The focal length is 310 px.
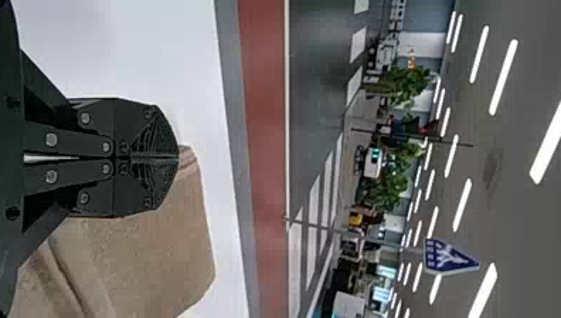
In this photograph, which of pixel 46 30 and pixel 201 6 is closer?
pixel 46 30

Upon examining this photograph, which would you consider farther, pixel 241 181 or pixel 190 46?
pixel 241 181

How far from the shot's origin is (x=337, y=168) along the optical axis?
6.560 meters

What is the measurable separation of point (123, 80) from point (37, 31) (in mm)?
78

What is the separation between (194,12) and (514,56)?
6057 millimetres

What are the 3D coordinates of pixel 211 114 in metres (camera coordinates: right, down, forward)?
(-0.096, -0.062, 0.428)

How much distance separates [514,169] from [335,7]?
11.028ft

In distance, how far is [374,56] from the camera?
869.7cm

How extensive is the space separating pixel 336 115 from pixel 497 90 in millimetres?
2811

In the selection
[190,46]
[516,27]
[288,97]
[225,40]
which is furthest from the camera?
[516,27]

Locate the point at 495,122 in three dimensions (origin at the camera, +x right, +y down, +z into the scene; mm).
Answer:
(3686, -621, 5217)

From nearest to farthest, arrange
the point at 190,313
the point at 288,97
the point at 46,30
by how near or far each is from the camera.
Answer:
the point at 46,30 → the point at 190,313 → the point at 288,97

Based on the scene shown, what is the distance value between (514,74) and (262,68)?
14.236 ft

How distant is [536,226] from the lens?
10.973ft

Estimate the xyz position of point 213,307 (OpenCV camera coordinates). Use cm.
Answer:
(-11.8, 25.9, 53.5)

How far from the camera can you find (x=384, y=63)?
8612mm

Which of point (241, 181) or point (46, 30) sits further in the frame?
point (241, 181)

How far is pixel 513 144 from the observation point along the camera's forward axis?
170.55 inches

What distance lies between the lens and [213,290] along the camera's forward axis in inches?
20.53

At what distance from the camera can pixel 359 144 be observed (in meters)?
8.653

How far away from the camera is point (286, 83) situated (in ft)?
10.467

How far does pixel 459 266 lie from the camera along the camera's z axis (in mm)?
2955

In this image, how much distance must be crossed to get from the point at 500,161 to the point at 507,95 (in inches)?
42.35
